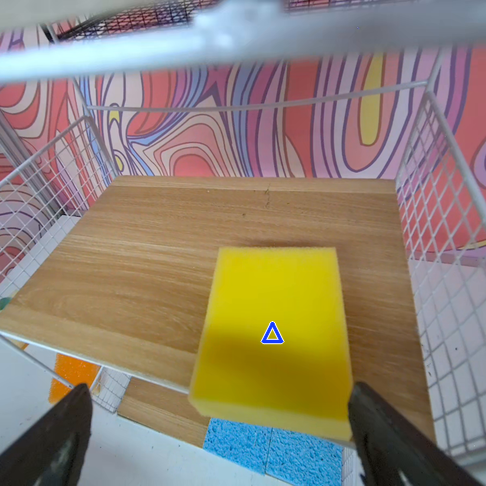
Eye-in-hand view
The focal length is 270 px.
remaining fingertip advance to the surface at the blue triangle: 3.9 centimetres
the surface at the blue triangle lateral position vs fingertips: 3.0 centimetres right
